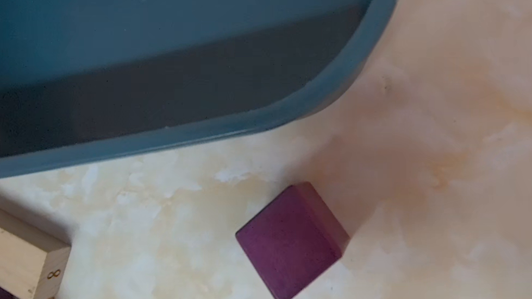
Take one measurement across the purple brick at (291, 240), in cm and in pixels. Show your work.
Real size: about 2.9 cm
Edges: (265, 208), (319, 274)
Size in the image = sqrt((319 - 265)^2 + (274 - 208)^2) = 85 px
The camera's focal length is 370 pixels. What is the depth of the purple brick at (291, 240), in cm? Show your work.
Depth = focal length * real size / size in the image = 370 * 2.9 / 85 = 12.6 cm
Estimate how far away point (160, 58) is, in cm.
18.1
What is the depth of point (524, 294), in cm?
13.5
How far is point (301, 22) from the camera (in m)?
0.16
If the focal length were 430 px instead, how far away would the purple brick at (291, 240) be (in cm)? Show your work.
Depth = focal length * real size / size in the image = 430 * 2.9 / 85 = 14.7 cm
